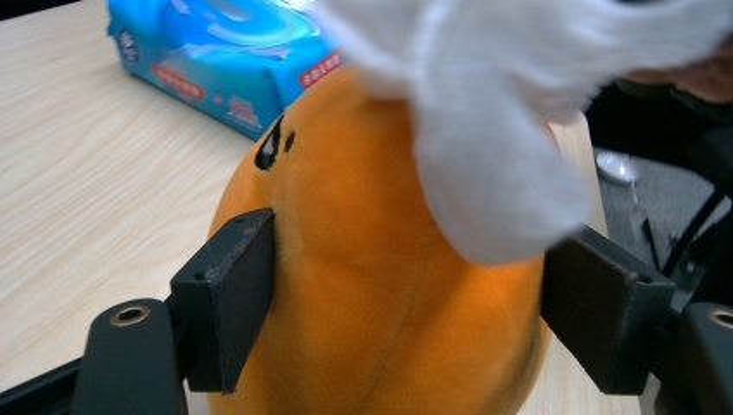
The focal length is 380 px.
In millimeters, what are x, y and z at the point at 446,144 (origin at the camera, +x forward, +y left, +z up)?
(61, -13, 10)

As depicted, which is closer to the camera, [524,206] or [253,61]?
[524,206]

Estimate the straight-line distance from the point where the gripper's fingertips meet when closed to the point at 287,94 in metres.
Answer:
0.17

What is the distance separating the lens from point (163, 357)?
53 mm

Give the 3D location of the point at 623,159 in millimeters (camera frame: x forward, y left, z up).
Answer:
(1454, -1001, 186)

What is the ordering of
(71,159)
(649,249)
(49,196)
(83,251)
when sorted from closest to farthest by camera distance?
(83,251) < (49,196) < (71,159) < (649,249)

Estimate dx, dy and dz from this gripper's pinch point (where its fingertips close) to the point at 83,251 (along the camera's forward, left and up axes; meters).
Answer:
(0.083, 0.159, -0.016)

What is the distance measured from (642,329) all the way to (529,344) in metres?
0.02

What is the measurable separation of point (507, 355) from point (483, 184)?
0.04 metres

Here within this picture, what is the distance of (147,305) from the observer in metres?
0.06

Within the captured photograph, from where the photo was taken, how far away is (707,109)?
180mm

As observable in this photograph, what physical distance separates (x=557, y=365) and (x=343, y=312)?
0.492 feet

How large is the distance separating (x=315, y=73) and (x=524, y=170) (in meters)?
0.23

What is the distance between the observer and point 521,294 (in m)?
0.08

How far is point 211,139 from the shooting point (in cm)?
27.8

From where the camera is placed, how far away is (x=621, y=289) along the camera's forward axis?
65mm

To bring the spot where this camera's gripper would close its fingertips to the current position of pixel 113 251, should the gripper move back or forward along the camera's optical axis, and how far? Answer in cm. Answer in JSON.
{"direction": "forward", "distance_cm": 8.5}

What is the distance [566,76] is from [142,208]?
0.23 metres

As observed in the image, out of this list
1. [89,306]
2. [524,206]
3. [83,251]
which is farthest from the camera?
[83,251]

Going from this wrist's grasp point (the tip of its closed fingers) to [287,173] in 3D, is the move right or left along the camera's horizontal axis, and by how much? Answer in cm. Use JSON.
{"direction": "left", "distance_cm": 2.7}

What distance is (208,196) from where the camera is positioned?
0.772 ft

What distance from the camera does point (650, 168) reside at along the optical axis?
1499 millimetres

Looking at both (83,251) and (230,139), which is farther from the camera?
(230,139)

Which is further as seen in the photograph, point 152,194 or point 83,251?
point 152,194

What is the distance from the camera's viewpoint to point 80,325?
6.62 inches

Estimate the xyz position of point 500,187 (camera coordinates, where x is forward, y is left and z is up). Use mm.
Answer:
(61, -22, 3)

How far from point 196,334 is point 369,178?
42mm
